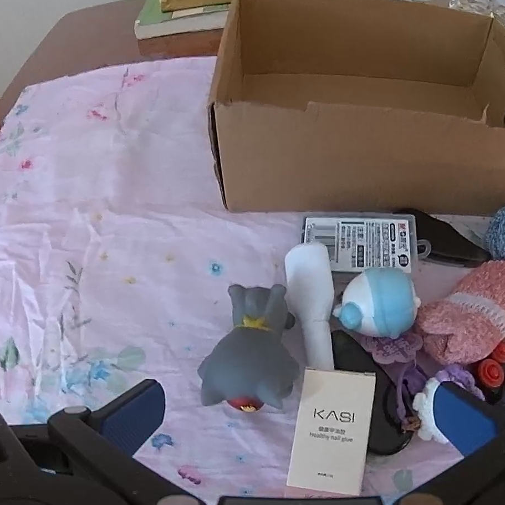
Query: Does the blue-white toy have a width larger than 7.8 centimeters?
Result: No.
Query: To get the blue-white toy to the horizontal middle of the wrist-camera image, which way does it need to be moved sideways?
Result: Left.
